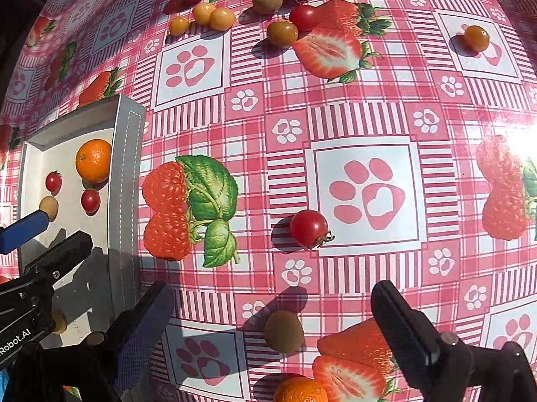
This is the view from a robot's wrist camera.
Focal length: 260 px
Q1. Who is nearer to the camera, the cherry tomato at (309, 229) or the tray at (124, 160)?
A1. The cherry tomato.

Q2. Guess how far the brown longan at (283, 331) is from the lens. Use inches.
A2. 5.8 inches.

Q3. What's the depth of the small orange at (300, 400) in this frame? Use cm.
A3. 13.6 centimeters.

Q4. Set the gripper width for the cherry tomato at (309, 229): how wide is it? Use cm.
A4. 2.2 centimeters.

